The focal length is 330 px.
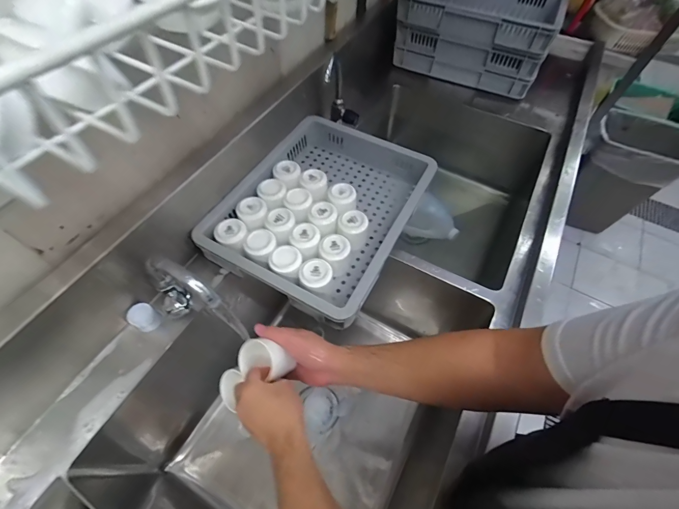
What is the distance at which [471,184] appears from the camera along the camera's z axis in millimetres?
1138

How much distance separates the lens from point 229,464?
83.3cm

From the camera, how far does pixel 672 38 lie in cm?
113.8

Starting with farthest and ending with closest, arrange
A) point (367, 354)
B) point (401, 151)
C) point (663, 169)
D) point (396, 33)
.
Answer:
point (663, 169) > point (396, 33) > point (401, 151) > point (367, 354)

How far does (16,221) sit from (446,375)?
1.913ft

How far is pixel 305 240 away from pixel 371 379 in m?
0.306

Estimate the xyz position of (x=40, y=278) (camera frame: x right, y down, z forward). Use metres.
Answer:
(-0.430, 0.035, 0.477)

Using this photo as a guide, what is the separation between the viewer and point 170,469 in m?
0.782

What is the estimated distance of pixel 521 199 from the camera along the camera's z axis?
1074 millimetres

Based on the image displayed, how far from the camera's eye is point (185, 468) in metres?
0.793

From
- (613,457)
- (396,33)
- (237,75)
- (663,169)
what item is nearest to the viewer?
(613,457)

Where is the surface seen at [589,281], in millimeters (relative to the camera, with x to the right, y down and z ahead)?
(1279, 137, 1699)

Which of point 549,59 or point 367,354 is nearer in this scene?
point 367,354

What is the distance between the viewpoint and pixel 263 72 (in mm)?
724

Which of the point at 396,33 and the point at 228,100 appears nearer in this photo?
the point at 228,100

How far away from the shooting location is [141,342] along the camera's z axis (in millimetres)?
610

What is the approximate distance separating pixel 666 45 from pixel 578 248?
0.924m

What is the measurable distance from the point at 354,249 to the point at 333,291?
104mm

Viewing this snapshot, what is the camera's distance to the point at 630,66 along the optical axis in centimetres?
127.8

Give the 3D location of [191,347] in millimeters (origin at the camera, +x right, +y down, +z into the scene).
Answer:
(-436, 274, 974)

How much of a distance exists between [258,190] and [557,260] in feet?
5.590

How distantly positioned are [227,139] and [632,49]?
145.5 centimetres

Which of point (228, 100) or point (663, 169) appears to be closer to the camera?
point (228, 100)
